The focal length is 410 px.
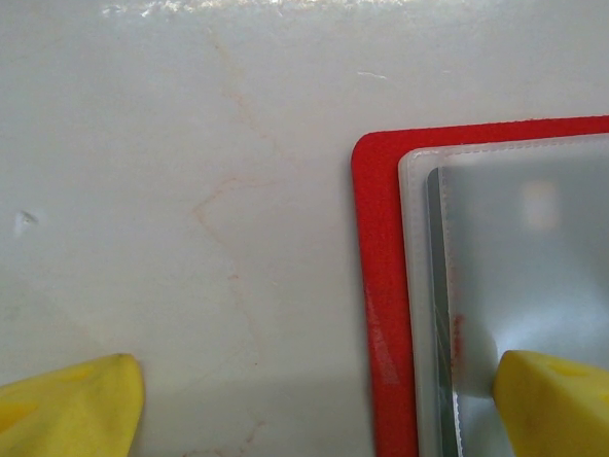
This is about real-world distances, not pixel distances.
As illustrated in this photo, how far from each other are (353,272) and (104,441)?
63 mm

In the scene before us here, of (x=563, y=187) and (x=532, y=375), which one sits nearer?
(x=532, y=375)

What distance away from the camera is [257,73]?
9.6cm

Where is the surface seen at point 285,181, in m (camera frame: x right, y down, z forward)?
(-0.005, -0.011, 0.097)

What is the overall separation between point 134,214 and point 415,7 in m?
0.084

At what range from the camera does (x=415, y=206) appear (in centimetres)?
9.8

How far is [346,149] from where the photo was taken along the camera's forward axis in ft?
0.319

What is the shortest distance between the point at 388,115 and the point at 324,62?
0.020 m

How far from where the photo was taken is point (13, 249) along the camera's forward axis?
9.4cm

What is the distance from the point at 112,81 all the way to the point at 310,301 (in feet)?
0.228

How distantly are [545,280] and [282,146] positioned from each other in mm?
72

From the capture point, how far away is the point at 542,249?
0.325ft

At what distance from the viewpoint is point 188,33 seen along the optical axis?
95 millimetres

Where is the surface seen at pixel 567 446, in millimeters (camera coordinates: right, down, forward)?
(45, 37, 68)

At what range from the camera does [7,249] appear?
94 mm

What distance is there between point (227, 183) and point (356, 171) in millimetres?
31

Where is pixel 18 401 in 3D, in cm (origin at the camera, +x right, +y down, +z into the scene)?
(-5.1, 3.1, 7.3)

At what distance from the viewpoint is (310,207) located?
9.7 centimetres

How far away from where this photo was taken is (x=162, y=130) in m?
0.095
